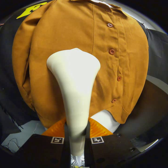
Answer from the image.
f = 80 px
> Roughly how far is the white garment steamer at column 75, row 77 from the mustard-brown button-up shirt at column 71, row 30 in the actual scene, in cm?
12.3
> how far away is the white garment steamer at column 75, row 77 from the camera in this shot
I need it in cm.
10.6
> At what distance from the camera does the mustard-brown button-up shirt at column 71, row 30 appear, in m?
0.123
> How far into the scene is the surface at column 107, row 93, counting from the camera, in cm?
20.1
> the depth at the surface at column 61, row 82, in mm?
108
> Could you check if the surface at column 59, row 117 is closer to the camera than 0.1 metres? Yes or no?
no
